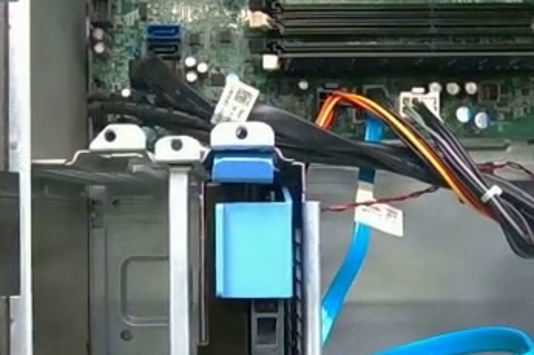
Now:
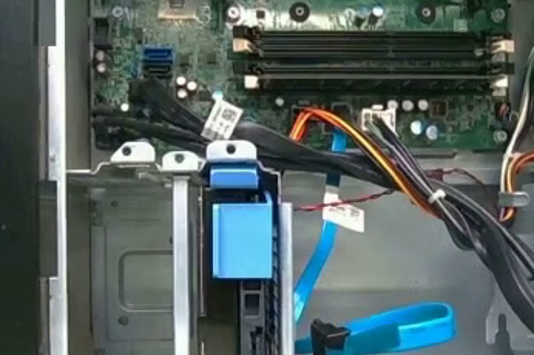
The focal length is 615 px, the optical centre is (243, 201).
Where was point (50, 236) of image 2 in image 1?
[10, 243]
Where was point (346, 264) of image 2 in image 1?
[382, 274]
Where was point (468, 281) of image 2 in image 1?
[528, 294]
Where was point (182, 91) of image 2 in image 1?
[192, 74]
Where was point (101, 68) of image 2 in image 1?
[99, 48]
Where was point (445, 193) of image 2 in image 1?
[501, 190]
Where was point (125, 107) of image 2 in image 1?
[127, 92]
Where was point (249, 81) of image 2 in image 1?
[268, 61]
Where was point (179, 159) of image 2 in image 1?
[177, 146]
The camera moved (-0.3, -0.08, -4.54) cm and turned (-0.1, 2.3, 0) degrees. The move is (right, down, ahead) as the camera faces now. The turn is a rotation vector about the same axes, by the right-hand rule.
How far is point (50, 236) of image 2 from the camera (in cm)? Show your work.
Same point in image 1: (10, 243)
Lens distortion: small
With the camera's turn undone = (10, 243) rotated by (0.1, -2.3, 0) degrees = (-19, 243)
Disparity in x = -19 − 50 = -69 px
Pixels from centre = -19 − 243 = -262 px
Depth = (focal length × move right − pixels from centre × move ahead) / disparity = (615 × (-0.3) − (-262) × (-4.54)) / (-69) = (-184.5 − 1189.48) / (-69) = -1373.98 / (-69) = 19.9 cm
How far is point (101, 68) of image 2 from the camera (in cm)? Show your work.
Same point in image 1: (99, 48)
Lens distortion: small
With the camera's turn undone = (99, 48) rotated by (0.1, -2.3, 0) degrees = (73, 45)
Disparity in x = 73 − 101 = -28 px
Pixels from centre = 73 − 243 = -170 px
Depth = (focal length × move right − pixels from centre × move ahead) / disparity = (615 × (-0.3) − (-170) × (-4.54)) / (-28) = (-184.5 − 771.8) / (-28) = -956.3 / (-28) = 34.2 cm
